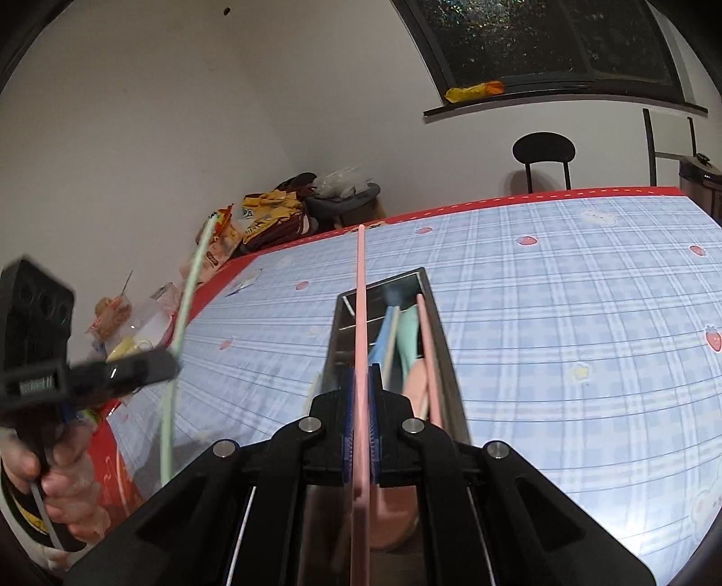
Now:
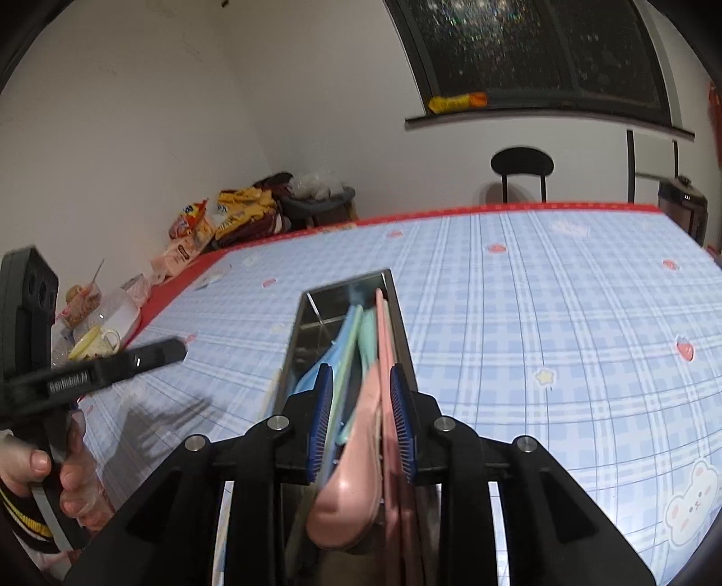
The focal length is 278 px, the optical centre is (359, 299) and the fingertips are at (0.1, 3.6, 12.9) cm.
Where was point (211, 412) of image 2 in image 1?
[251, 418]
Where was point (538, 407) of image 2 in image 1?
[575, 402]
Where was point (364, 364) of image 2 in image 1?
[405, 364]
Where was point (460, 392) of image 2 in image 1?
[499, 390]
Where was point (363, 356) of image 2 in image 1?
[403, 356]
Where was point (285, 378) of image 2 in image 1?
[326, 382]
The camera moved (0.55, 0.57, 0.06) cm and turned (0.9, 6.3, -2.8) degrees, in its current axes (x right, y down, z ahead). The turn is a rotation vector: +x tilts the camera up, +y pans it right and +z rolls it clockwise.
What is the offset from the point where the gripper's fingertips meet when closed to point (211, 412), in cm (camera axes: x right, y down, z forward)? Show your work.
Same point in image 1: (251, 418)
Lens distortion: too large to triangulate
Depth by eye ≈ 23.6 cm
Right of the camera ≈ -15.0 cm
Down from the camera ≈ 11.5 cm
Offset = (right, down, depth) − fingertips = (-15.0, 11.5, 23.6) − (0.1, 3.6, 12.9) = (-15.1, 7.9, 10.7) cm
Would closing now pinch that exact spot? no
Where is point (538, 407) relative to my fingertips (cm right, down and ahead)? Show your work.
Same point in image 1: (575, 402)
Lens distortion: too large to triangulate
Depth by eye ≈ 15.1 cm
Right of the camera ≈ 12.3 cm
Down from the camera ≈ 7.4 cm
Offset = (right, down, depth) − fingertips = (12.3, 7.4, 15.1) − (0.1, 3.6, 12.9) = (12.2, 3.8, 2.2) cm
Would closing now pinch that exact spot? no
